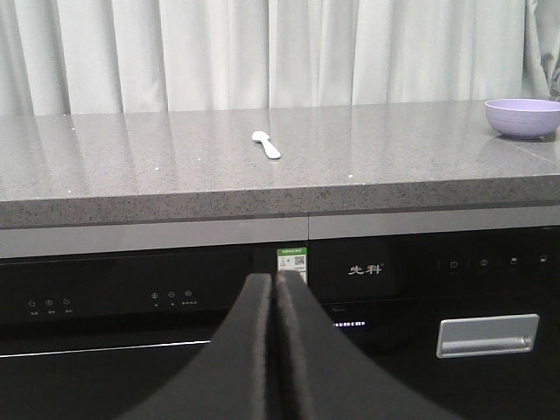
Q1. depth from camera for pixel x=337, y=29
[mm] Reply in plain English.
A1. Roughly 1133 millimeters from the viewpoint.

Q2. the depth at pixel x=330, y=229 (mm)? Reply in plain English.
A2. 633 millimeters from the camera.

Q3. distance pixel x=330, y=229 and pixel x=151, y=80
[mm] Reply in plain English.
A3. About 742 millimeters apart.

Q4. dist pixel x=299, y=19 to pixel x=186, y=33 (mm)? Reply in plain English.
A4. I get 291 millimeters.

